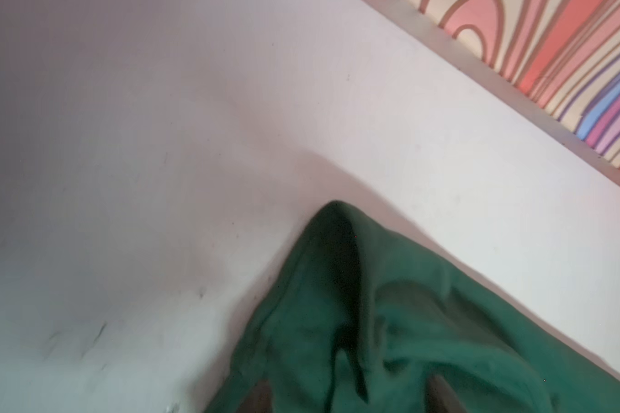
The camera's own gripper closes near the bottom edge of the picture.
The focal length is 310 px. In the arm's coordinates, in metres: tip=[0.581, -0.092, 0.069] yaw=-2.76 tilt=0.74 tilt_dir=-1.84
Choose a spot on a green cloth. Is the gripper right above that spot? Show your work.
Green cloth: pixel (547, 408)
Going straight down, the gripper lands at: (291, 360)
Error right in the image ≈ 0.165 m
Error up in the image ≈ -0.048 m
Image right, in the arm's axes = (cos(yaw), sin(yaw)) = (cos(-2.76), sin(-2.76)) = (-0.928, -0.372)
Image up, in the arm's axes = (-sin(yaw), cos(yaw)) = (0.372, -0.928)
Move = error right * image right + error up * image up = 0.165 * (-0.928, -0.372) + (-0.048) * (0.372, -0.928) = (-0.171, -0.017) m
New position = tip + move = (0.581, -0.092) + (-0.171, -0.017) = (0.410, -0.109) m
Distance to move = sqrt((-0.171)^2 + (-0.017)^2) = 0.172 m
Lined up (within 0.02 m)? 0.172 >= 0.02, so no
